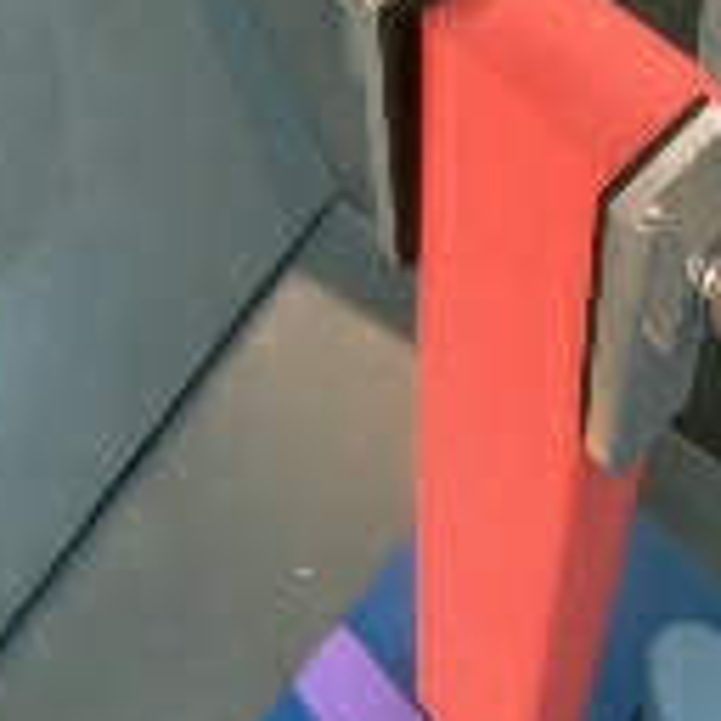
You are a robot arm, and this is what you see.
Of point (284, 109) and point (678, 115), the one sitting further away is point (284, 109).
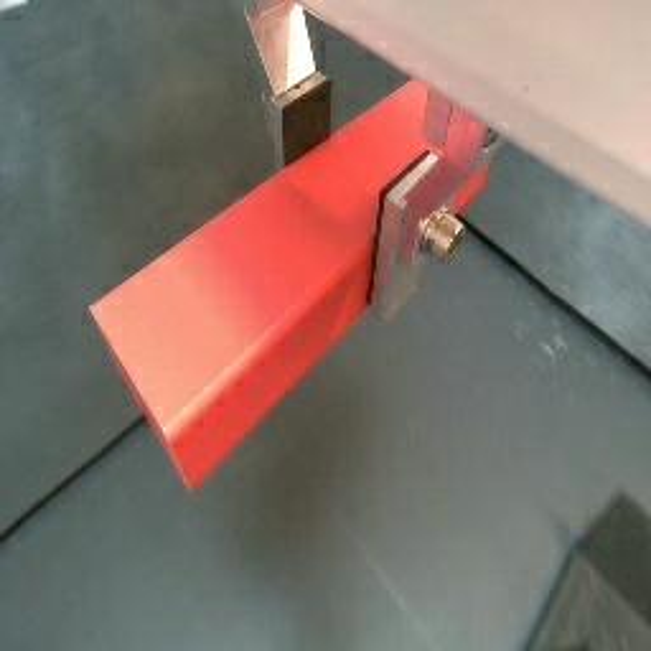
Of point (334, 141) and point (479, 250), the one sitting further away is point (479, 250).
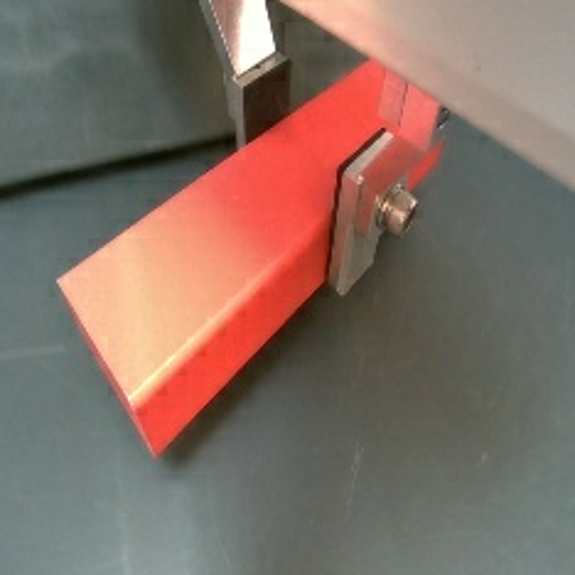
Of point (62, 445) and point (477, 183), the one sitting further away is point (477, 183).
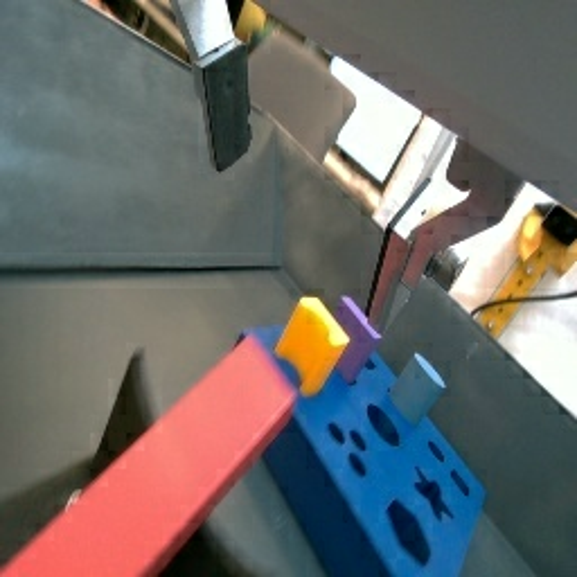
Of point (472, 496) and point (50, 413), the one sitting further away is point (472, 496).
